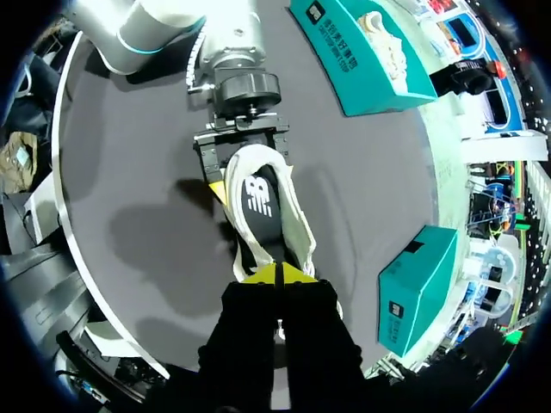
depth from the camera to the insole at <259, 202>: 10 inches
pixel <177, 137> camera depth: 10 inches
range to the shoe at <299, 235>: 9 inches
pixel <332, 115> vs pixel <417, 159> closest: pixel <332, 115>
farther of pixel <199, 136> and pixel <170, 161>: pixel <170, 161>
